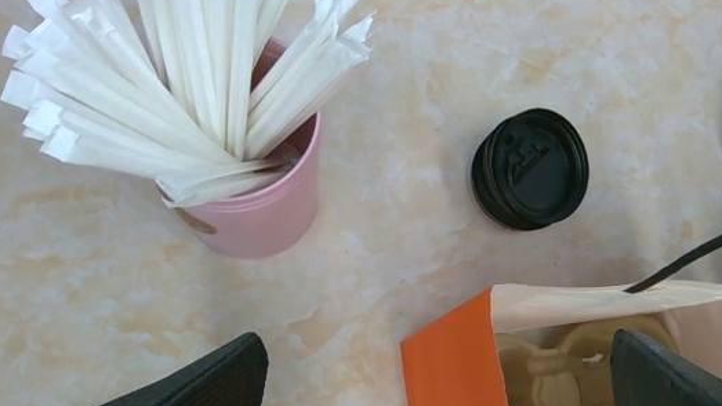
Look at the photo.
Distance from the fingertips to the cardboard cup carrier: three hundred twenty-eight millimetres.
Measured sideways from the fingers, the position of the separate black lid is seventy-five millimetres right.
Moving straight along its axis, the tool tip reaches the level of the separate black lid after two hundred ninety-seven millimetres.
